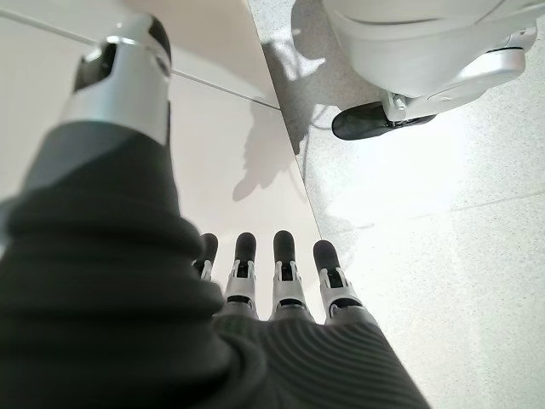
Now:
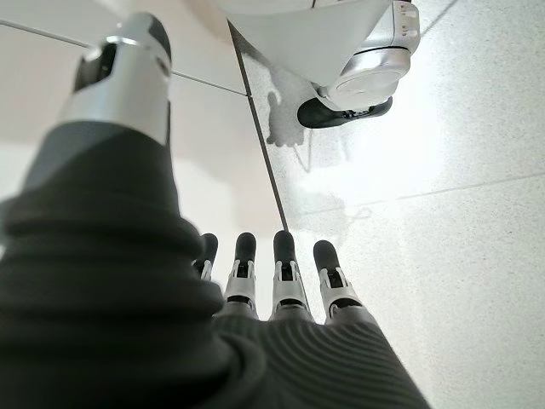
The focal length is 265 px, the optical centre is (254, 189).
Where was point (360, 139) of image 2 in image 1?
[402, 149]
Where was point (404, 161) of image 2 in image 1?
[454, 170]
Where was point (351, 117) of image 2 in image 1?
[394, 126]
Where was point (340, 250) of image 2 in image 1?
[383, 268]
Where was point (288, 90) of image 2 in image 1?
[320, 102]
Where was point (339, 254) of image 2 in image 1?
[383, 273]
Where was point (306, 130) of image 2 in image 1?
[341, 142]
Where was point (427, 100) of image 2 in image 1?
[475, 104]
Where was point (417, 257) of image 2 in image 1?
[473, 275]
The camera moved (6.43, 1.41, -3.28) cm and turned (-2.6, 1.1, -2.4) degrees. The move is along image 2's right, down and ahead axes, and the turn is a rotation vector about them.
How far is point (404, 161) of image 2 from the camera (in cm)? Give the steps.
Match in image 1: (454, 170)
Lens distortion: too large to triangulate
Depth by eye ≈ 57.7 cm
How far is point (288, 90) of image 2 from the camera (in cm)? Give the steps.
Match in image 1: (320, 102)
Lens distortion: small
With the camera's turn undone = (320, 102) rotated by (2.6, -1.1, 2.4) degrees = (319, 92)
Disparity in x = 319 − 288 = 31 px
Pixels from centre = 319 − 254 = 65 px
Depth = (focal length × move right − pixels from centre × move ahead) / disparity = (265 × 6.43 − 65 × (-3.28)) / 31 = (1703.95 − (-213.2)) / 31 = 1917.15 / 31 = 61.8 cm
